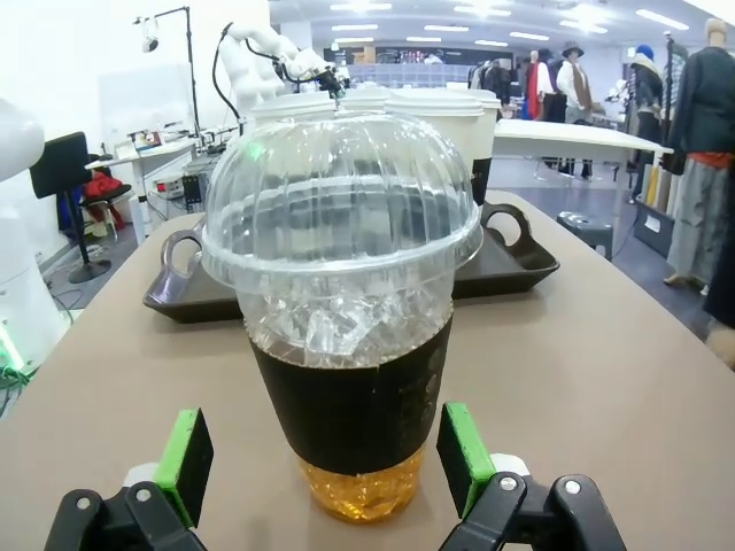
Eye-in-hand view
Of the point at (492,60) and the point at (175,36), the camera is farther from the point at (492,60).
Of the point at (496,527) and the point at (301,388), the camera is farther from the point at (301,388).
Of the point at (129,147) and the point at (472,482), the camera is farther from the point at (129,147).
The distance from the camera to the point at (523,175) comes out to 4.39 m.
